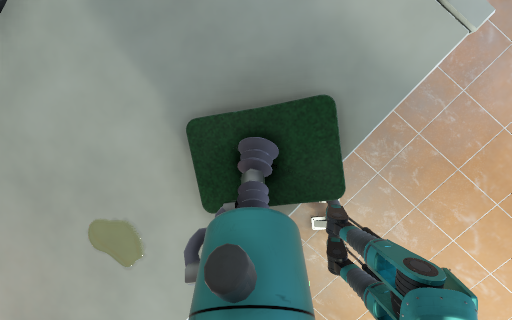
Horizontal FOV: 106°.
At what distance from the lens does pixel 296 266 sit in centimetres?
6.1

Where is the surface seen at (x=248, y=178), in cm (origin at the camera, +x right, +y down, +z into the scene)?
(-0.4, 1.0, 10.0)

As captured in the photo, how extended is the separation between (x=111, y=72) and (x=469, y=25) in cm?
26.0

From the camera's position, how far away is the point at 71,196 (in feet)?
0.571

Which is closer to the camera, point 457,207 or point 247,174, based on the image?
point 247,174

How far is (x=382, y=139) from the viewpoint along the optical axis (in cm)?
127.7

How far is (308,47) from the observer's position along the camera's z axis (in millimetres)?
140

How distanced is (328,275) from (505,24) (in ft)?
6.255

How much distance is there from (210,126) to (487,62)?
6.057ft

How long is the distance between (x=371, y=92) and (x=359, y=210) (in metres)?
1.428

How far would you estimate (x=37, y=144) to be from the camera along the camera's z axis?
6.69 inches

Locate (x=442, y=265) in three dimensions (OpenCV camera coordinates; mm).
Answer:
(1300, 735, 1354)

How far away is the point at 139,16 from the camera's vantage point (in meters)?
0.148

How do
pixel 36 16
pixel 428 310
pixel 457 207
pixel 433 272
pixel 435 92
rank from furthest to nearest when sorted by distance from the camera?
pixel 457 207
pixel 435 92
pixel 433 272
pixel 428 310
pixel 36 16

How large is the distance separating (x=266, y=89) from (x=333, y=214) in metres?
0.923

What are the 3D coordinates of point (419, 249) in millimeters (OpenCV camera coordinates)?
(1139, 623, 1354)

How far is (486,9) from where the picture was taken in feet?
0.418

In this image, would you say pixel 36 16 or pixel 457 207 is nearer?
pixel 36 16

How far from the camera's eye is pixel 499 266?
1.321m

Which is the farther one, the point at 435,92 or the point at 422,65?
the point at 435,92

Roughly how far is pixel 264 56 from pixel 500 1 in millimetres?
1899

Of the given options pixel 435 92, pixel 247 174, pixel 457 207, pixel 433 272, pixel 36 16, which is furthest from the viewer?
pixel 457 207

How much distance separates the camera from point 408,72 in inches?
5.37
